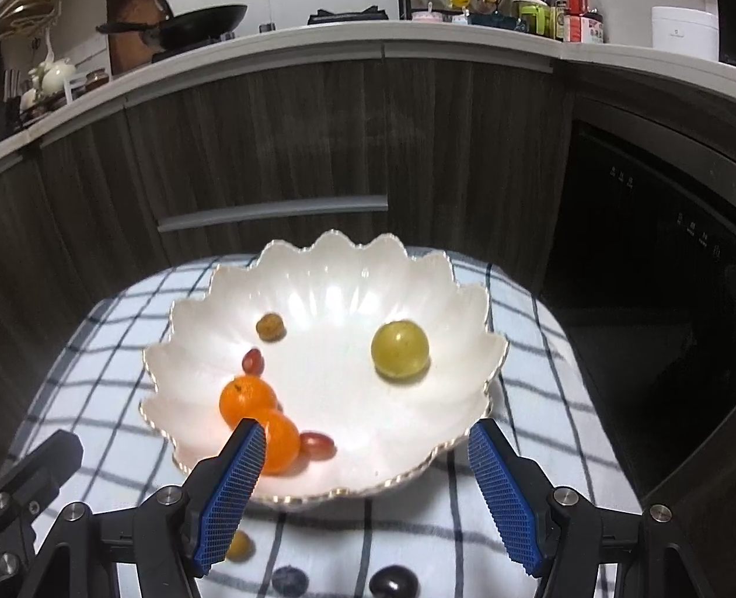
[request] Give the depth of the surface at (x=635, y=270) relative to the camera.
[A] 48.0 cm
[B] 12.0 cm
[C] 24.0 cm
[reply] A
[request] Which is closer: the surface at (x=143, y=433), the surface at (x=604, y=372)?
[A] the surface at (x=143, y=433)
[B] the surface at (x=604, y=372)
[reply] A
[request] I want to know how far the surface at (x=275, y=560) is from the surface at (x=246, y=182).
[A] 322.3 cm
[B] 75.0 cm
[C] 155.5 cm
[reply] B
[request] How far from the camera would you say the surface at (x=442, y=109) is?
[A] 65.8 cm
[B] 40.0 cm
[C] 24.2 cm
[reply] A
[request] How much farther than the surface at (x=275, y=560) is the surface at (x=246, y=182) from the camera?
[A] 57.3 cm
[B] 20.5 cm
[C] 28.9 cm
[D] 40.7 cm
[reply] A
